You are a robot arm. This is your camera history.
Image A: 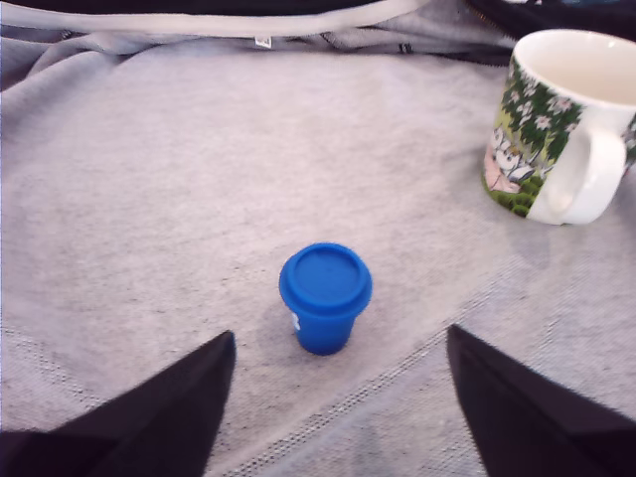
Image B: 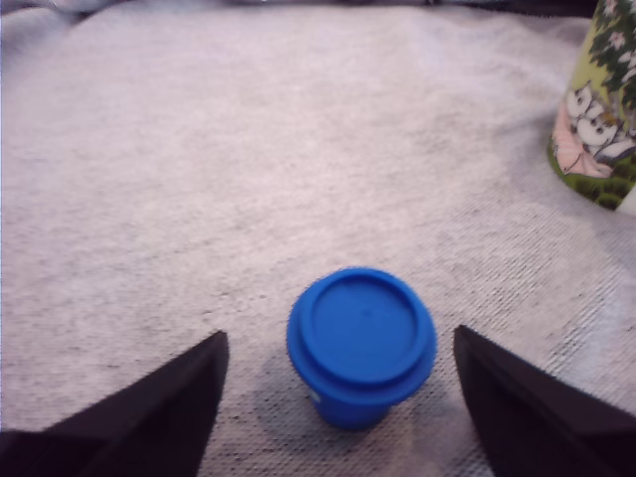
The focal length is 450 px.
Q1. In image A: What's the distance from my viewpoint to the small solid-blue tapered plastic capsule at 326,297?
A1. 165 mm

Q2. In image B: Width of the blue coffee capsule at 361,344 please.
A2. 34 mm

